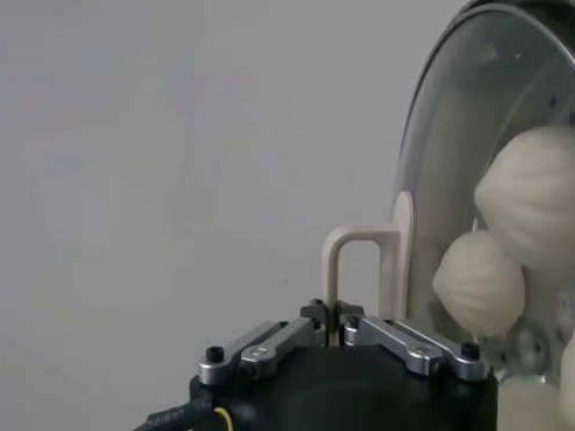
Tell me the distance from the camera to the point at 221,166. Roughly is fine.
around 52 cm
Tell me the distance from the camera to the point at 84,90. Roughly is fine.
around 51 cm
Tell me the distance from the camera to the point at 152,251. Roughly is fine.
around 53 cm
